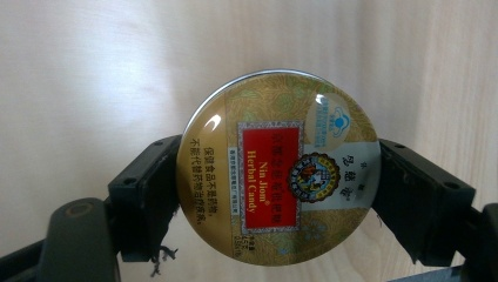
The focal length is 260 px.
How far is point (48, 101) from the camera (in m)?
0.12
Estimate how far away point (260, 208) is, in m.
0.09
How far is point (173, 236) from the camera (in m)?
0.16
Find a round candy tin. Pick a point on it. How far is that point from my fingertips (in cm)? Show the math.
Where the fingertips would meet: pixel (268, 155), depth ≈ 11.2 cm
Round candy tin: pixel (278, 161), depth ≈ 8.1 cm
Forward = object depth - fingertip depth = 8.1 - 11.2 = -3.1 cm
Right of the fingertips ≈ 0.1 cm
Down from the fingertips ≈ 0.0 cm
Straight-line distance = sqrt(forward^2 + right^2 + down^2) = sqrt((-3.1)^2 + 0.1^2 + 0.0^2) = 3.1 cm
